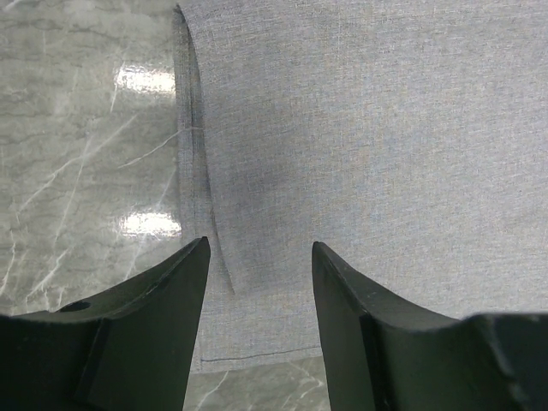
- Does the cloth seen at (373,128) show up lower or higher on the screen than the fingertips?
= higher
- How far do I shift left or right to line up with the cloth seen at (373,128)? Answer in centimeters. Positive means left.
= -7.9
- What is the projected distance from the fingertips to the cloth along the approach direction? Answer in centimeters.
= 12.3
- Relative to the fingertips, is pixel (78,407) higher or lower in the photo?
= lower
